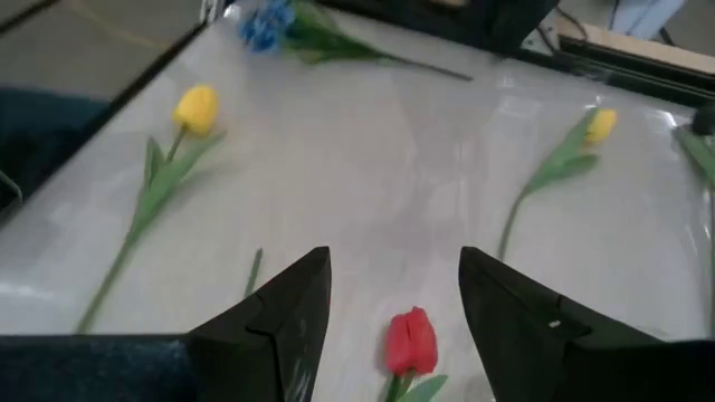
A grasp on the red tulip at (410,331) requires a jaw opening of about 3.2 cm.
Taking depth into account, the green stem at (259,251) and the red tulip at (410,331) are 13.0 cm apart.
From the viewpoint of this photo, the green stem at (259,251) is 28.4 cm away.
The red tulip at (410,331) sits 23.7 cm from the camera.
